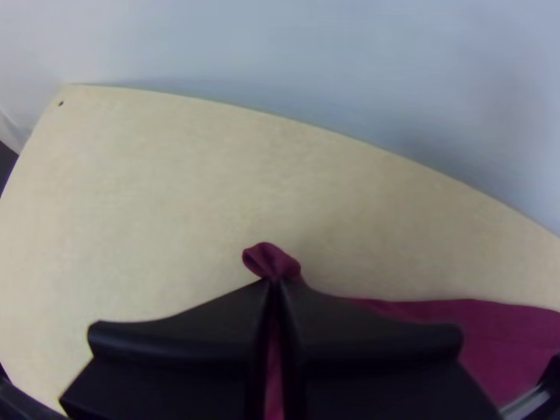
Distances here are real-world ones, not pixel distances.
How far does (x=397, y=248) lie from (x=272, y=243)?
77 millimetres

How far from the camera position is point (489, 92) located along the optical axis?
121 mm

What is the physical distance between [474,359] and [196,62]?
29.4 centimetres

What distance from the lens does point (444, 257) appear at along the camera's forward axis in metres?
0.15

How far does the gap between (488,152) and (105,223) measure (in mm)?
294

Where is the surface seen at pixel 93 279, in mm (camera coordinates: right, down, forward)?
(-123, 46, 142)

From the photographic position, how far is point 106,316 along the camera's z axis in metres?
0.14

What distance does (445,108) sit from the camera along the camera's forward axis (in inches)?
5.91

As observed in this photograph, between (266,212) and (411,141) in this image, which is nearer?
(266,212)

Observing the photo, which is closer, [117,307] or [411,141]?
[117,307]

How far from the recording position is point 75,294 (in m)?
0.14

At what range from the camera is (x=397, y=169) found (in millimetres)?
173

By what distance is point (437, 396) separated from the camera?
3.0 centimetres

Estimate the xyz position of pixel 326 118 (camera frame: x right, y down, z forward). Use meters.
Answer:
(0.036, -0.070, 0.196)

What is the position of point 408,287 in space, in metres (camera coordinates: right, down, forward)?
(0.079, 0.047, 0.147)

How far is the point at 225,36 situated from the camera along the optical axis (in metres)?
0.15

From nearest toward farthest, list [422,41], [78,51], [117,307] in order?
[422,41] → [117,307] → [78,51]

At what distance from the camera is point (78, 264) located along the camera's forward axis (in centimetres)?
14.5

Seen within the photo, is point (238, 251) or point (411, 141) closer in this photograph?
point (238, 251)

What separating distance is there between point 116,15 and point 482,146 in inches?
11.63

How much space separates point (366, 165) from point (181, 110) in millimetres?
141

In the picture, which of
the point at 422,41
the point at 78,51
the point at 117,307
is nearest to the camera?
the point at 422,41

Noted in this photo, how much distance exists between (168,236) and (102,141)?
106mm
